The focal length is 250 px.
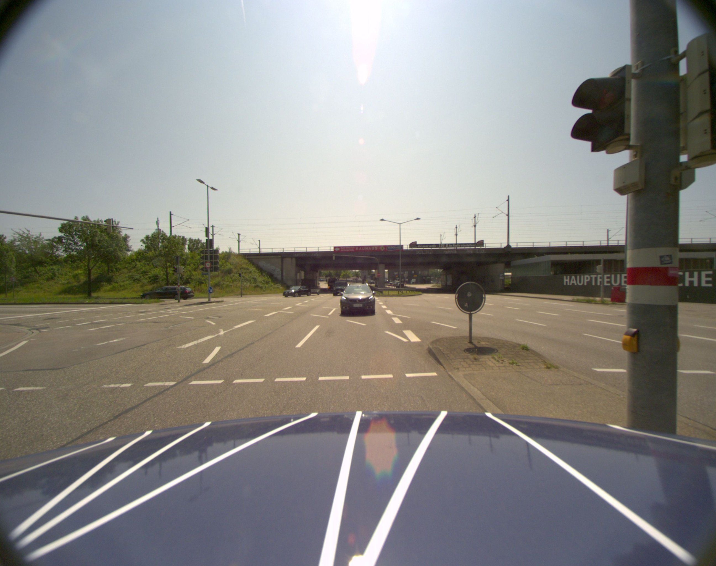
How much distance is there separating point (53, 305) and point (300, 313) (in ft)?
79.1

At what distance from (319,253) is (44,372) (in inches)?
1563

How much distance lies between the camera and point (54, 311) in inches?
701

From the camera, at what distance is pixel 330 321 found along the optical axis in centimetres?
1098

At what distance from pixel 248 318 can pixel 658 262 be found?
4666 cm

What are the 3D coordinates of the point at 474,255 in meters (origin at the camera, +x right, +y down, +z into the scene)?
(19.74, -5.16, 43.20)

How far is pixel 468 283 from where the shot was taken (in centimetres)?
5288

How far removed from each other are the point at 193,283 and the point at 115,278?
614 inches

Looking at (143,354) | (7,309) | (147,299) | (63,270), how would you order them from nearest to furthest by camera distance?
(143,354) → (7,309) → (147,299) → (63,270)

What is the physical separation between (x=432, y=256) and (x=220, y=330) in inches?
1559

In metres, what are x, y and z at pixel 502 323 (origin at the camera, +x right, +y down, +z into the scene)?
(5.79, 1.51, 10.16)

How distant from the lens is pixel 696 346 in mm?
6626

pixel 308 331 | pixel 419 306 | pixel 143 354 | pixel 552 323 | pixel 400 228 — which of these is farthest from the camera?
pixel 400 228

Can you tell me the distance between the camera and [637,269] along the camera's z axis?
2025 millimetres

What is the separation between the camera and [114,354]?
6691 mm

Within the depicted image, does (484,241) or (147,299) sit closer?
(147,299)

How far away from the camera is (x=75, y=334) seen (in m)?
9.77

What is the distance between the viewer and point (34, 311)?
17.8 m

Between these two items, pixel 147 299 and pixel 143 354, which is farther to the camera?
pixel 147 299

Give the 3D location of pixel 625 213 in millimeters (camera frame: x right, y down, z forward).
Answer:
(2136, -579, 2017)

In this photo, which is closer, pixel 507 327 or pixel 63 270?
pixel 507 327

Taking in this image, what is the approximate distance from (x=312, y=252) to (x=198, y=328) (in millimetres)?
35707

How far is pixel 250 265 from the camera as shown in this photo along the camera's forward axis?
44.0m
